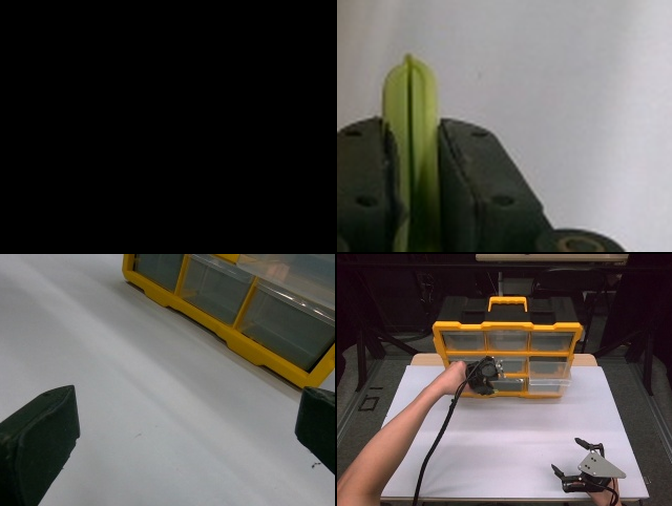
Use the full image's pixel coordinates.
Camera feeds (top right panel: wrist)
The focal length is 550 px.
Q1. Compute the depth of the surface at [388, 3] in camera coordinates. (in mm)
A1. Approx. 240 mm

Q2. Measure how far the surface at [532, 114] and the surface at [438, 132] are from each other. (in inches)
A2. Approx. 5.7 in

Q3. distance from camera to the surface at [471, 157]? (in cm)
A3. Approx. 9.1 cm

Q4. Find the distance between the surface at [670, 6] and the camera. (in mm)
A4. Approx. 242 mm

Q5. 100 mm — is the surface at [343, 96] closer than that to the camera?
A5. Nope

